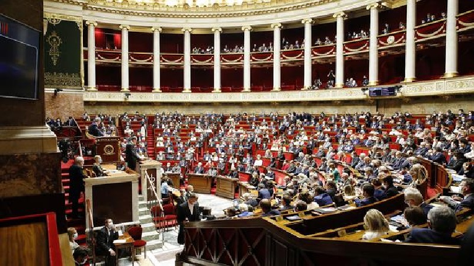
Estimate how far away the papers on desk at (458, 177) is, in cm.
829.7
